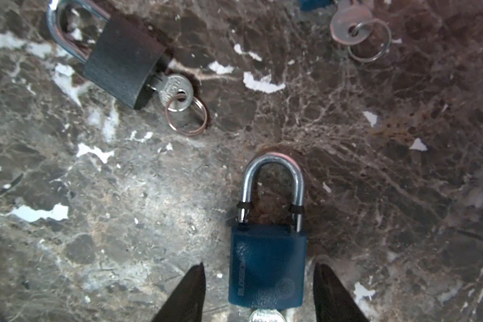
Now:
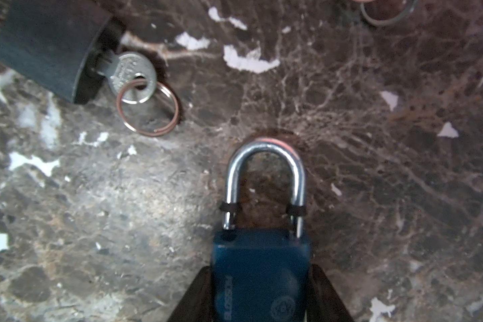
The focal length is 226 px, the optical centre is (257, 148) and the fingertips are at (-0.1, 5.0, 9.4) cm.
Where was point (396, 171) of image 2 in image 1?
[375, 175]
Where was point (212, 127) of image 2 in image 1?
[231, 132]
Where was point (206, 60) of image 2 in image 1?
[230, 82]
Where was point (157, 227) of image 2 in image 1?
[183, 208]
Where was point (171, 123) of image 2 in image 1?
[201, 127]
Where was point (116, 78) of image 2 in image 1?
[164, 92]
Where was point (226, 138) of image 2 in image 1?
[241, 141]
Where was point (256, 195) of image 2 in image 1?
[262, 188]
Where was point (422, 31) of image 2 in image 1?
[396, 67]
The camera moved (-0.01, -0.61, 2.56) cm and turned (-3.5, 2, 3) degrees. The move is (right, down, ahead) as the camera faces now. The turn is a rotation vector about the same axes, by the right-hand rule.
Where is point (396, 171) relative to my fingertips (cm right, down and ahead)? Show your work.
Match in image 1: (375, 175)
Lens distortion: small
With the camera's turn undone = (375, 175) rotated by (3.5, -2, -3) degrees = (365, 155)
Disparity in x = 365 − 396 = -31 px
Pixels from centre = 365 − 257 = 108 px
Depth = (focal length × move right − pixels from centre × move ahead) / disparity = (226 × (-0.01) − 108 × 2.56) / (-31) = (-2.26 − 276.48) / (-31) = -278.74 / (-31) = 9.0 cm
Right of the camera = (x − centre x) × depth / focal length = (396 − 257) × 9.0 / 226 = 5.5 cm
Down from the camera = (y − centre y) × depth / focal length = (171 − 148) × 9.0 / 226 = 0.9 cm
From the fingertips = (right, down, depth) − fingertips = (5.5, 0.9, 9.0) − (-0.1, 5.0, 9.4) = (5.6, -4.1, -0.4) cm
Between the fingers? no
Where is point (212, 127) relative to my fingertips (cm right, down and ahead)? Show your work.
Match in image 1: (231, 132)
Lens distortion: small
With the camera's turn undone = (231, 132) rotated by (3.5, -2, -3) degrees = (222, 120)
Disparity in x = 222 − 212 = 10 px
Pixels from centre = 222 − 257 = -35 px
Depth = (focal length × move right − pixels from centre × move ahead) / disparity = (226 × (-0.01) − (-35) × 2.56) / 10 = (-2.26 − (-89.6)) / 10 = 87.34 / 10 = 8.7 cm
Right of the camera = (x − centre x) × depth / focal length = (212 − 257) × 8.7 / 226 = -1.7 cm
Down from the camera = (y − centre y) × depth / focal length = (127 − 148) × 8.7 / 226 = -0.8 cm
From the fingertips = (right, down, depth) − fingertips = (-1.7, -0.8, 8.7) − (-0.1, 5.0, 9.4) = (-1.6, -5.8, -0.7) cm
Between the fingers? no
